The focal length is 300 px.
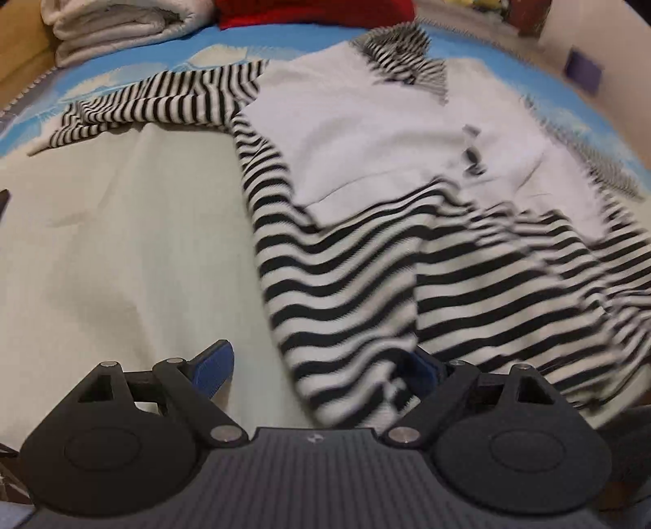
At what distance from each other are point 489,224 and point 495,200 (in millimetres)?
61

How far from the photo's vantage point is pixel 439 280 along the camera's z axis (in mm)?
188

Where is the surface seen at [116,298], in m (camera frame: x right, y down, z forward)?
(-0.141, 0.017, 0.177)

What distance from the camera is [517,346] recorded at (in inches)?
6.47

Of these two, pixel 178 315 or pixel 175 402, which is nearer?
pixel 175 402

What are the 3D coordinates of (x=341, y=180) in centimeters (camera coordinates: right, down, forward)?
(1.8, -7.3, 23.2)

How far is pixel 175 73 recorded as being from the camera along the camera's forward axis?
1.129ft

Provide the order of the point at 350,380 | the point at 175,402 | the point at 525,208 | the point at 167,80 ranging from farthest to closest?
the point at 167,80
the point at 525,208
the point at 350,380
the point at 175,402

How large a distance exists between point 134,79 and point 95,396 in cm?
60.7

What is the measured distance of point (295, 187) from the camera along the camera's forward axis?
0.223 meters

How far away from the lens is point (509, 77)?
2.060ft

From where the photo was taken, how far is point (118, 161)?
26.5 cm

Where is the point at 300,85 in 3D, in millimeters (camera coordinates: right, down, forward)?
(-25, -251, 349)

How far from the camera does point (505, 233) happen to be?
0.725 ft

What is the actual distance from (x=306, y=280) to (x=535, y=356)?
0.534ft

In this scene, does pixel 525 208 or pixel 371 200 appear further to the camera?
pixel 525 208

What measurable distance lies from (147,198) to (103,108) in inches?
10.56

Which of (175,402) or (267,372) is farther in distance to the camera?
(267,372)

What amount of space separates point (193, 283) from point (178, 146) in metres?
0.180

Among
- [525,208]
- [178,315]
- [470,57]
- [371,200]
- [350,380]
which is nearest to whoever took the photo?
[350,380]

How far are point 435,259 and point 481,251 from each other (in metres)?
0.040

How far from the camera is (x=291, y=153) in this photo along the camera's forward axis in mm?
241

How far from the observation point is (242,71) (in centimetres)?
36.7
